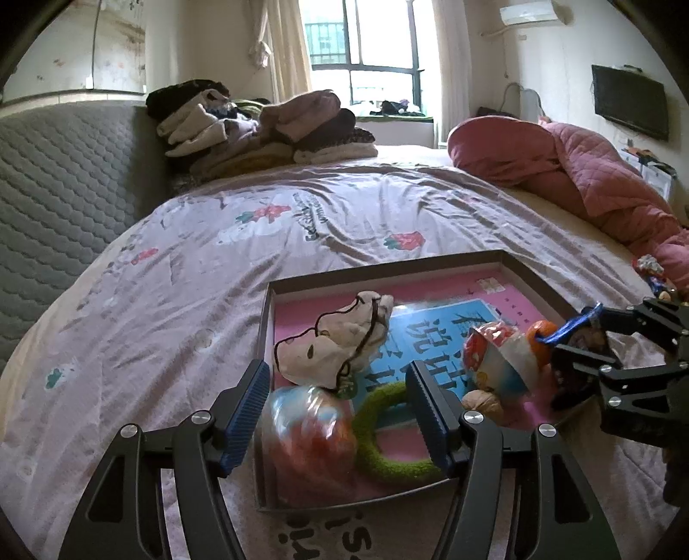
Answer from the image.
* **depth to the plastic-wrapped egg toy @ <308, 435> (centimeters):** 12
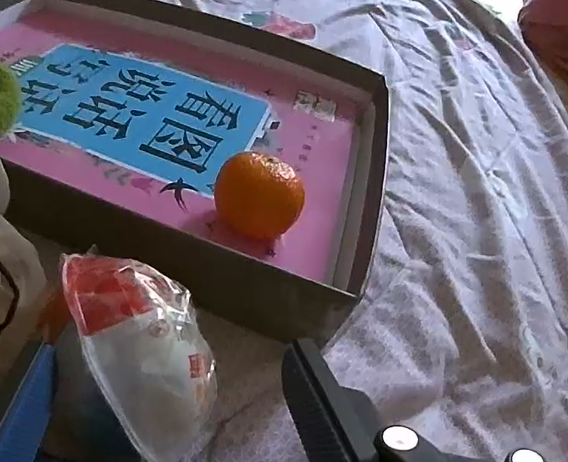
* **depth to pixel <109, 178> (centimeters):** 21
